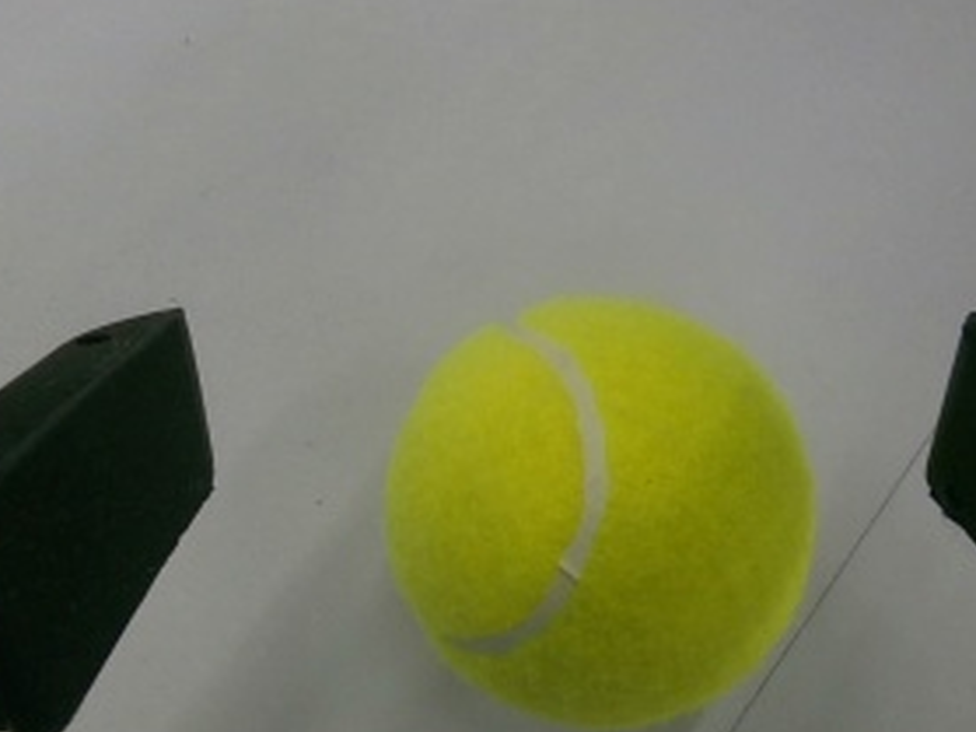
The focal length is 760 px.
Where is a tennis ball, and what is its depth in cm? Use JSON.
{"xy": [599, 492], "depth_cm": 9.1}
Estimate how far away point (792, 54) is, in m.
0.188
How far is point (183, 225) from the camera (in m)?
0.164
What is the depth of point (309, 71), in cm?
17.6
